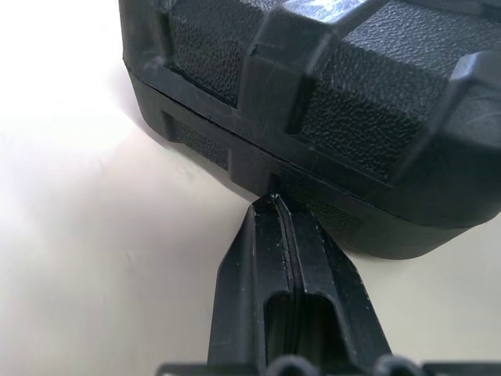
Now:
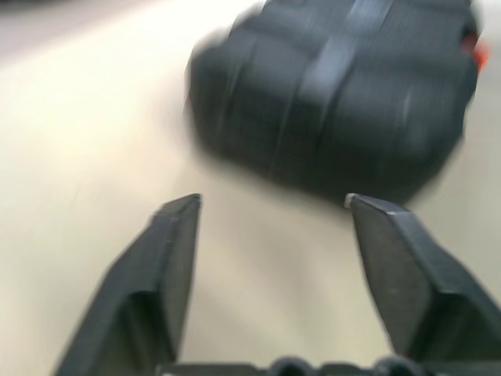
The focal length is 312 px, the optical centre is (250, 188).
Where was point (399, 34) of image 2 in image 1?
out of view
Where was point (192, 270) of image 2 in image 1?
on the gripper
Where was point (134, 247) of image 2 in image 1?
on the gripper
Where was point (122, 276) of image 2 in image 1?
on the gripper
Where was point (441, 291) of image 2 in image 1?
on the gripper
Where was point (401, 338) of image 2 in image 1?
on the gripper
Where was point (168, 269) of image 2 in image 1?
on the gripper
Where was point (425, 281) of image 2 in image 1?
on the gripper
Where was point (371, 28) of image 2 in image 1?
out of view
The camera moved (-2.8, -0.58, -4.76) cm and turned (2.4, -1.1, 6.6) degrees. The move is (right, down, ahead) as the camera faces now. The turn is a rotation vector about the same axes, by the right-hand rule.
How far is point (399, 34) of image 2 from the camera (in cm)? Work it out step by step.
Same point in image 1: out of view, so can't triangulate
Estimated depth ≈ 16.8 cm
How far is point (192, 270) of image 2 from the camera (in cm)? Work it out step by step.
Same point in image 1: it moves with the camera, so can't triangulate
Estimated depth ≈ 8.4 cm
